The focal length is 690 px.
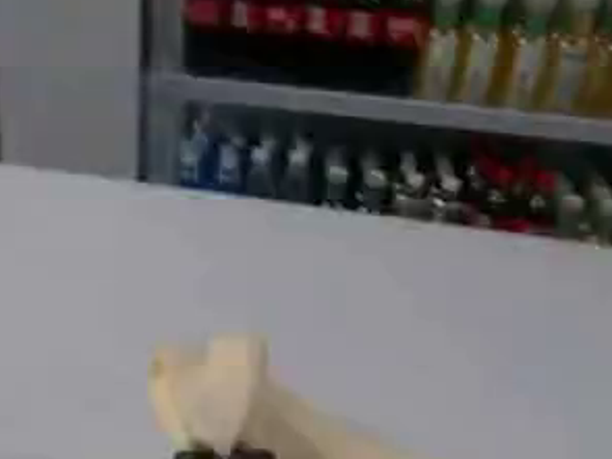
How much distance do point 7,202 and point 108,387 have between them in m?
0.261

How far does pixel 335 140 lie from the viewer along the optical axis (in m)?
1.523

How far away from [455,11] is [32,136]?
4.163ft

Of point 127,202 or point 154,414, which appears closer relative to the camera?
point 154,414

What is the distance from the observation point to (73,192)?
22.39 inches

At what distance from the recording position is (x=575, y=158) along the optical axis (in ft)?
5.092

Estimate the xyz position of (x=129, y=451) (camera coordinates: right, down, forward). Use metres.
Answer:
(-0.081, 0.103, 0.302)

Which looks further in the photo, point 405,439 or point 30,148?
point 30,148

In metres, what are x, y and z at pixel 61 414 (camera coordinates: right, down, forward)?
(-0.120, 0.090, 0.316)

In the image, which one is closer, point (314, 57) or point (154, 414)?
point (154, 414)

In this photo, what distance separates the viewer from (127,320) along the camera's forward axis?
1.315 feet

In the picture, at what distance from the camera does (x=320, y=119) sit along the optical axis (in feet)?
5.040

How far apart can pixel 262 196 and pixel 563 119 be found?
0.542 meters

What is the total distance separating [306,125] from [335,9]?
0.317m

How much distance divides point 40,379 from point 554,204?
1231mm

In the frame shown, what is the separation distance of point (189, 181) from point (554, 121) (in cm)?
66.3

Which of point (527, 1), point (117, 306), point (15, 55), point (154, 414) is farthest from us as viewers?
point (15, 55)

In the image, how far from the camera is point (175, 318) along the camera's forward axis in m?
0.411

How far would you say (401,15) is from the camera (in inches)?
50.12

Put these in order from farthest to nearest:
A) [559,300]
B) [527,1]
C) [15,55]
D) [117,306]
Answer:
[15,55], [527,1], [559,300], [117,306]

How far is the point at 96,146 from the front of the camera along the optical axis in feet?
6.464

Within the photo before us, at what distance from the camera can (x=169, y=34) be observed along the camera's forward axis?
1.309 metres

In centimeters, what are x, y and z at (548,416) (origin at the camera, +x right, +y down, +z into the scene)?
(12.6, 9.9, 38.1)
